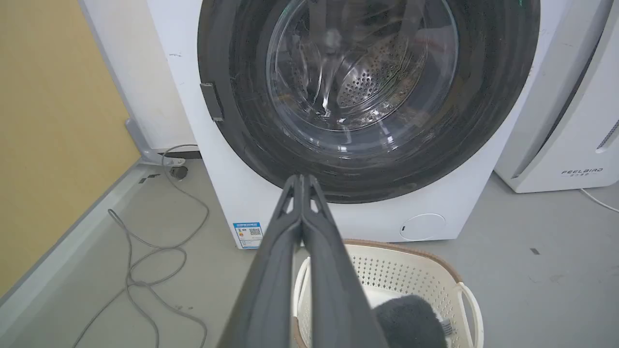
When pixel (105, 261) and pixel (196, 310) are compared by distance to the camera, the closer is pixel (196, 310).
When pixel (164, 146) and pixel (137, 260) are compared by distance to the camera, the closer is pixel (137, 260).
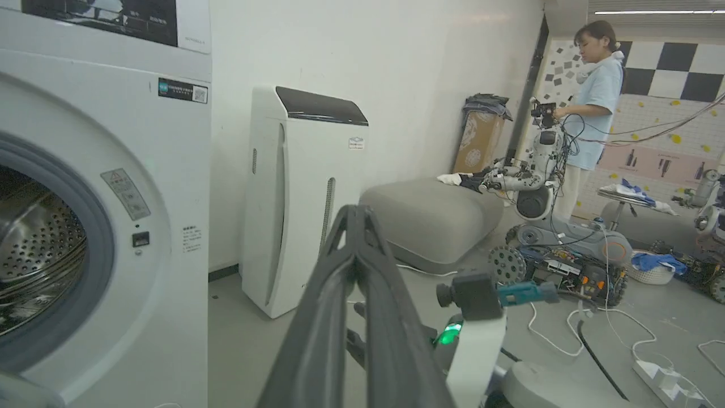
When pixel (427, 191) and pixel (94, 365) are compared by distance to the camera, the closer is pixel (94, 365).
When pixel (449, 191) and pixel (98, 364) are compared by distance to the camera, the closer is pixel (98, 364).
